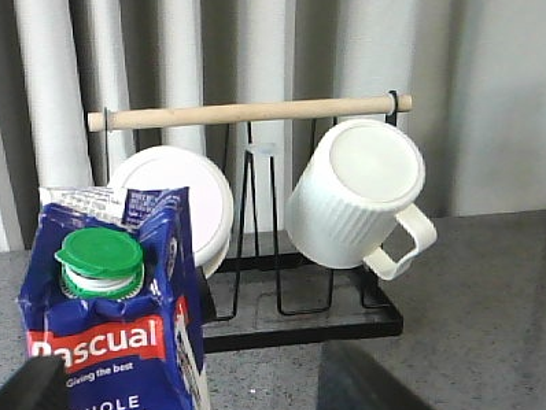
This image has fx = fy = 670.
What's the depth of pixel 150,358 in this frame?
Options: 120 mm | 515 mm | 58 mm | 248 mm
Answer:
248 mm
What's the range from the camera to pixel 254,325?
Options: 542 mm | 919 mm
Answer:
542 mm
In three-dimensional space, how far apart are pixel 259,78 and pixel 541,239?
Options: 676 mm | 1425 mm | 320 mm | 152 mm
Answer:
320 mm
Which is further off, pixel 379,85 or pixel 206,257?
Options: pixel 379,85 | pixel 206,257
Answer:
pixel 379,85
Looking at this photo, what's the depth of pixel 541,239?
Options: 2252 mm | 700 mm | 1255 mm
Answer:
700 mm
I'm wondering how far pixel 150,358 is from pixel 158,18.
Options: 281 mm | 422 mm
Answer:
422 mm
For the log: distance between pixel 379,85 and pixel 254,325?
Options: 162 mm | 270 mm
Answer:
270 mm
